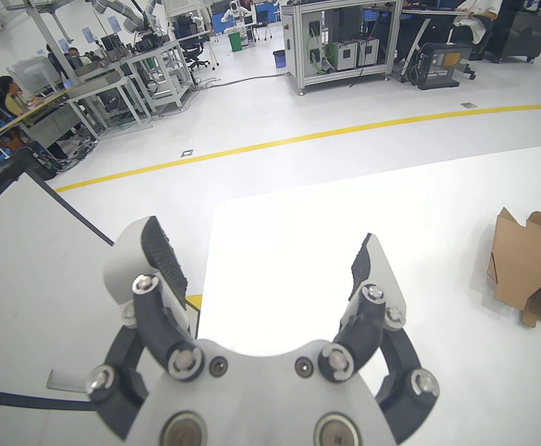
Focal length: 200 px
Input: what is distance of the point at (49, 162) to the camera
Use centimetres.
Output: 245.2
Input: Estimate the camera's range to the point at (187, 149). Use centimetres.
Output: 223.6
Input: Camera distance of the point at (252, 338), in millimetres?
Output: 291
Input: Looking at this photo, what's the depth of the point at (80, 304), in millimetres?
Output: 448
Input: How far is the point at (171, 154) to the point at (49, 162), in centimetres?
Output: 179.0
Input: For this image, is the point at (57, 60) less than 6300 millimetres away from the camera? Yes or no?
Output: Yes
